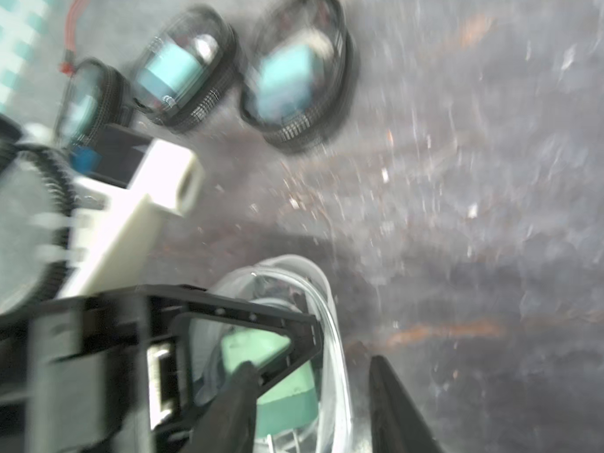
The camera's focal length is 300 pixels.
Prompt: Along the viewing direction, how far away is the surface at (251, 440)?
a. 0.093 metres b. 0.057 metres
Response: a.

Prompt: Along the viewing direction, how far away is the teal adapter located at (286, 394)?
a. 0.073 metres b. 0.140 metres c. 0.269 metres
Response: b.

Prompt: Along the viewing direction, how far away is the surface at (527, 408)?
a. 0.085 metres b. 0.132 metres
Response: b.

